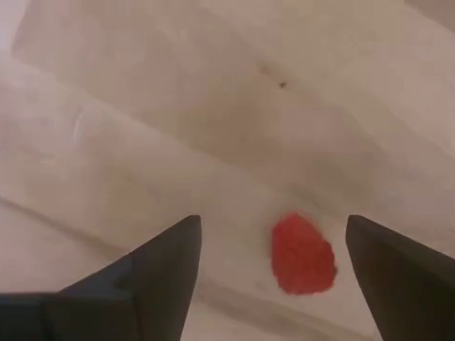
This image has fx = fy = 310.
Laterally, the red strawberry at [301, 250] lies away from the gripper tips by 0.010 m to the right.
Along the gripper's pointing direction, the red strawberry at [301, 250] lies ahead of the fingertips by 0.008 m.
